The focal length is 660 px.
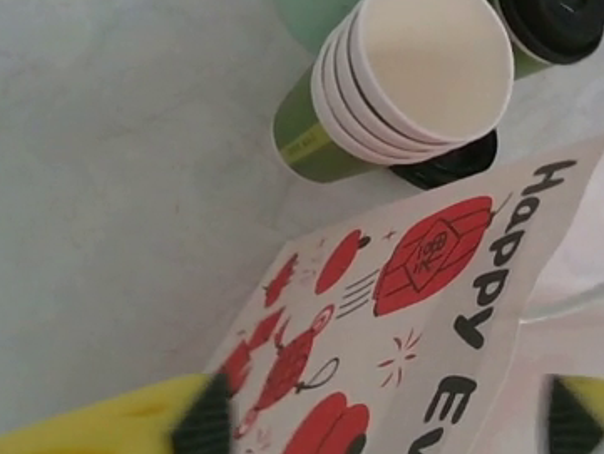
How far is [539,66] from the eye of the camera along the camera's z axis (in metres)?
0.41

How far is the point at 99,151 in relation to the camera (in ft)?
1.28

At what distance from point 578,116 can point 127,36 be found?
37.4 centimetres

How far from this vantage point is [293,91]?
386 mm

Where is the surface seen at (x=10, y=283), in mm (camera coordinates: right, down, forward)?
(-149, 28, 364)

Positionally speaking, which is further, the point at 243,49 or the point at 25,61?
the point at 243,49

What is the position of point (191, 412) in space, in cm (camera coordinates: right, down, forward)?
(-1.3, 2.2, 8.2)

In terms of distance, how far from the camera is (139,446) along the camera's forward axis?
76 mm

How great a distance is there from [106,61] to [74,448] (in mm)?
358

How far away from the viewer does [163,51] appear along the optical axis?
0.41 m

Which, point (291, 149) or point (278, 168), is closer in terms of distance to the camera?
point (291, 149)

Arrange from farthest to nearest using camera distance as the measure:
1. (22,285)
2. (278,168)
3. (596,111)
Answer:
(596,111)
(278,168)
(22,285)

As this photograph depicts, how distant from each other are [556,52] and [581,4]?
41 millimetres

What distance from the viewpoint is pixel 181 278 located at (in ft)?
1.30

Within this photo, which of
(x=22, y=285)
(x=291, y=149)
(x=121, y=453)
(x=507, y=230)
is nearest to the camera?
(x=121, y=453)

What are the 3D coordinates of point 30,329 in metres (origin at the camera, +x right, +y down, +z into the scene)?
(-0.139, 0.052, 0.365)

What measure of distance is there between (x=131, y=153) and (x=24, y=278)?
89 mm

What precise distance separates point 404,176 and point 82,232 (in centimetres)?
20.4

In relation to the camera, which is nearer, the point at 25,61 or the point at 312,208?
the point at 25,61

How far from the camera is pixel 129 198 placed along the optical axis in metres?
0.39

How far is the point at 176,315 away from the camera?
1.290 ft

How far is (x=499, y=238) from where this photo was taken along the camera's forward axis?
0.20 m

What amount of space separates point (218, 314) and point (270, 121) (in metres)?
0.13
